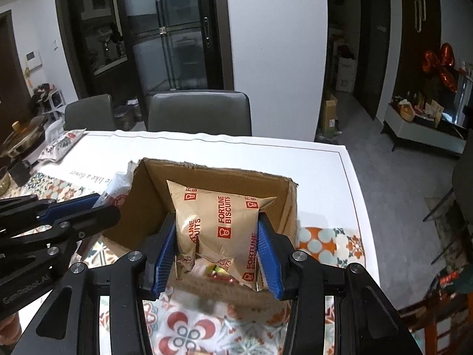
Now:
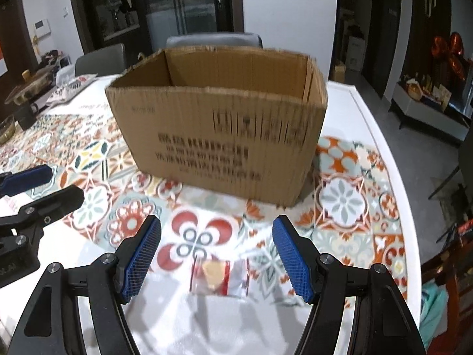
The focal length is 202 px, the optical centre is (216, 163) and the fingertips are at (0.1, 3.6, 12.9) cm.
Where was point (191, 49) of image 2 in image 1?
[169, 161]
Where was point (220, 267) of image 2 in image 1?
out of view
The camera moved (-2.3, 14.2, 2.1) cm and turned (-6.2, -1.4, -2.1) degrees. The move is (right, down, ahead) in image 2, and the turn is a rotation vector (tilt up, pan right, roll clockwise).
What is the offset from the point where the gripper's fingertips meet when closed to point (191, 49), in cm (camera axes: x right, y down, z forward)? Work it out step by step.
Match in image 1: (169, 161)
Lens distortion: too large to triangulate
Estimated depth ≈ 27.3 cm
Right of the camera ≈ -3.9 cm
Down from the camera ≈ -17.5 cm
From the fingertips = (right, down, depth) − fingertips = (-3.9, -17.5, 27.3) − (0.1, 3.6, 12.9) = (-4.0, -21.1, 14.4) cm
Between the fingers? no
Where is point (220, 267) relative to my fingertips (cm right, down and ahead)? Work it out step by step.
Match in image 1: out of view, so can't triangulate
Estimated depth ≈ 19.1 cm
Right of the camera ≈ 0.4 cm
Down from the camera ≈ 10.8 cm
From the fingertips = (right, down, depth) − fingertips = (0.4, 10.8, 19.1) − (0.1, 3.6, 12.9) = (0.3, 7.2, 6.2) cm
Between the fingers? no
